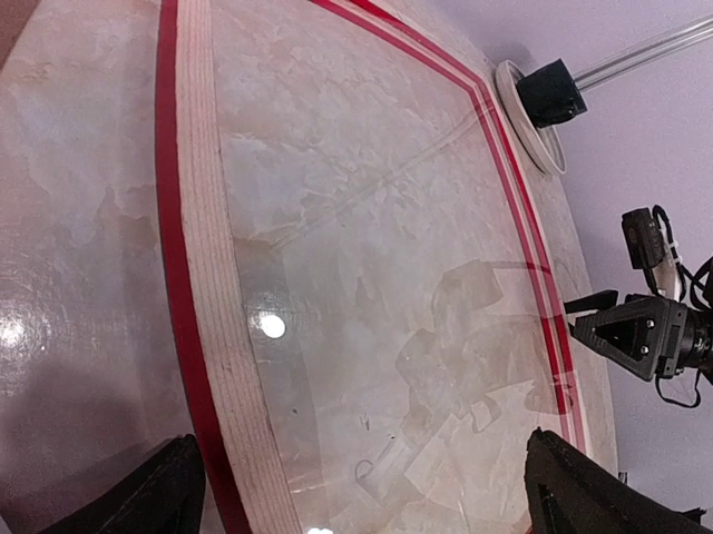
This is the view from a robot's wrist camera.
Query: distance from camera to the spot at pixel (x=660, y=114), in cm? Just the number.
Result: 52.1
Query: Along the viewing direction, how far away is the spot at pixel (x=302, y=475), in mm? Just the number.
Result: 126
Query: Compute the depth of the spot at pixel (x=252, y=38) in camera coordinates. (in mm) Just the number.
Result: 169
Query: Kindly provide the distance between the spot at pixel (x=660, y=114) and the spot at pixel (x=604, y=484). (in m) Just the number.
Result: 0.745
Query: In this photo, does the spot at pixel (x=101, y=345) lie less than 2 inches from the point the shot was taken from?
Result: No.
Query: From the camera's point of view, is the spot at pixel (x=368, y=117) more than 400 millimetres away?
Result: No.
